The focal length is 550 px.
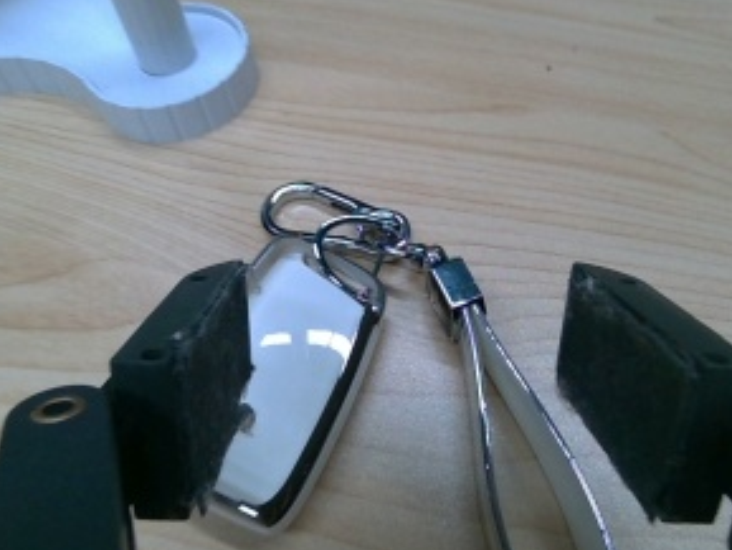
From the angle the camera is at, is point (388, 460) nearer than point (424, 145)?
Yes

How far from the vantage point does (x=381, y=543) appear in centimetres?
12.0

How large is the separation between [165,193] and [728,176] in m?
0.175

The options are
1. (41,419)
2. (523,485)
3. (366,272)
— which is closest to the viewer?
(41,419)

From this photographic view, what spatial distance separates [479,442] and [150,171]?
133 millimetres

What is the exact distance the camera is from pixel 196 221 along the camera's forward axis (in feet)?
0.555

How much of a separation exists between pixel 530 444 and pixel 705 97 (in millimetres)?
139

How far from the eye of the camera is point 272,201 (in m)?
0.171

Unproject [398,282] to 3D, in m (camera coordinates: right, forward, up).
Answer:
(0.009, 0.155, -0.002)

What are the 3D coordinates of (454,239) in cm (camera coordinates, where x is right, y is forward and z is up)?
(2.6, 16.1, 1.0)

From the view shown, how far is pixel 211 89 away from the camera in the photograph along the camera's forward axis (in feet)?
0.592

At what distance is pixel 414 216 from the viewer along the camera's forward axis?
0.167 m

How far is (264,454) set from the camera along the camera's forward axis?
11.5 centimetres

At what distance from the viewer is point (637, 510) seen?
0.397 ft

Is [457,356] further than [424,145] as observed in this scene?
No

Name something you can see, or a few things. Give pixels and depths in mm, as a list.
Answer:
- shiny silver key fob (300, 371): 125 mm
- metal clasp (315, 214): 169 mm
- pale strap (548, 442): 129 mm

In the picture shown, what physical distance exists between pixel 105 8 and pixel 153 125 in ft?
0.212

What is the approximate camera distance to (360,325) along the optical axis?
0.433 feet
